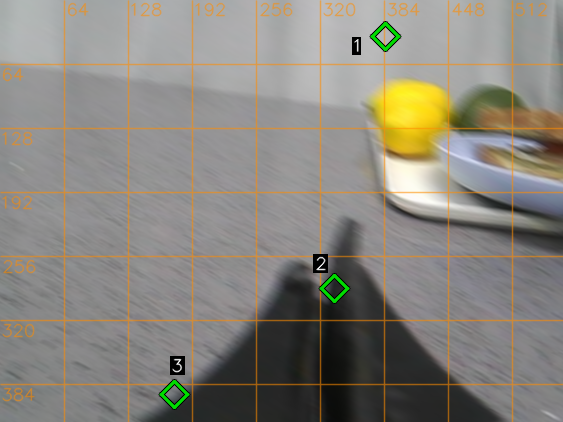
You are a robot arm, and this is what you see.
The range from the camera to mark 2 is 120mm.
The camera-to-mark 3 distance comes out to 263mm.
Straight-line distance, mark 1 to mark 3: 590mm.
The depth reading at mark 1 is 750mm.
